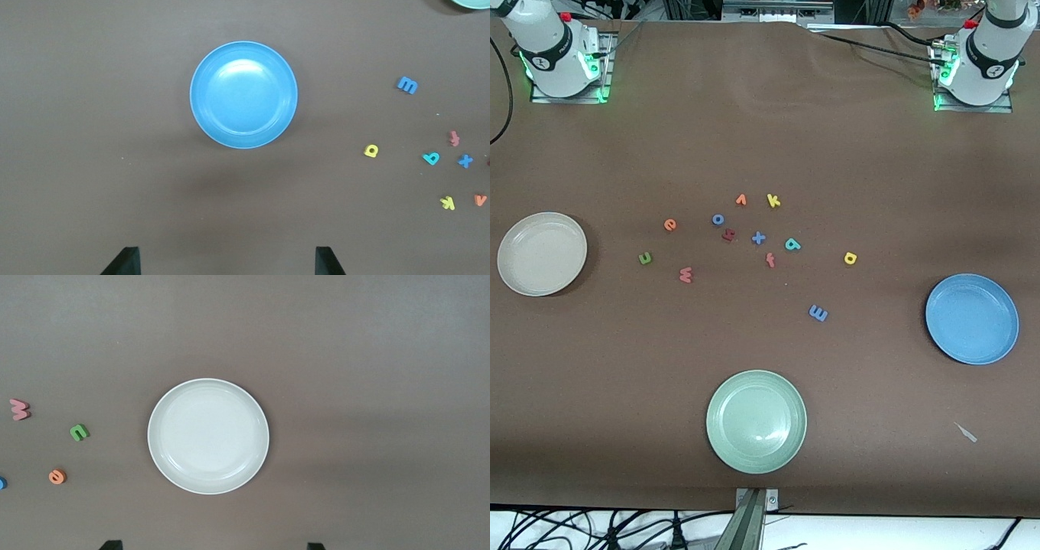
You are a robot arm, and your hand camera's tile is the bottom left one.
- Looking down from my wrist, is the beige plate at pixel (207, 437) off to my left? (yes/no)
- yes
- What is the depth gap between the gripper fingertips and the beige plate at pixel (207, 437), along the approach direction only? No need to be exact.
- approx. 15 in
